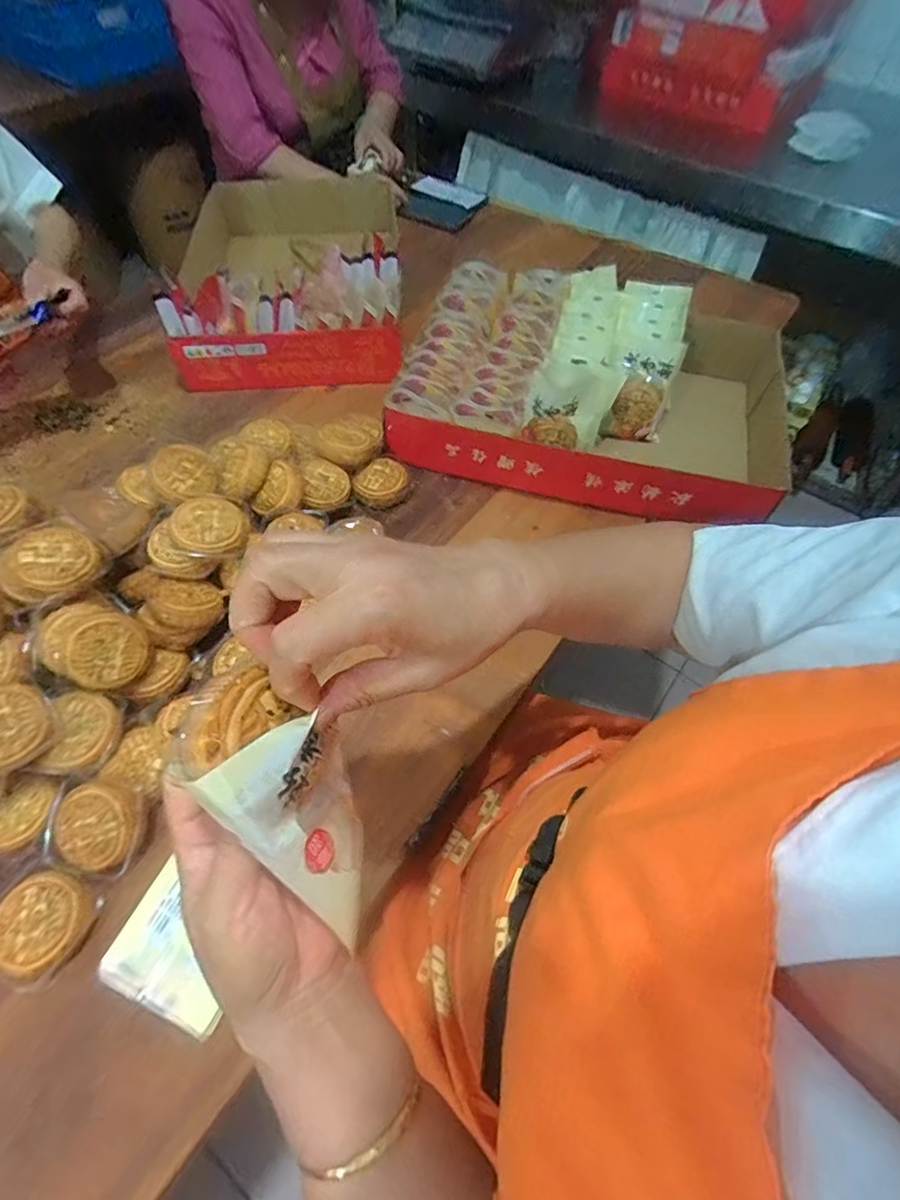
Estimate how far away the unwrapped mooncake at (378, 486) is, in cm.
65.8
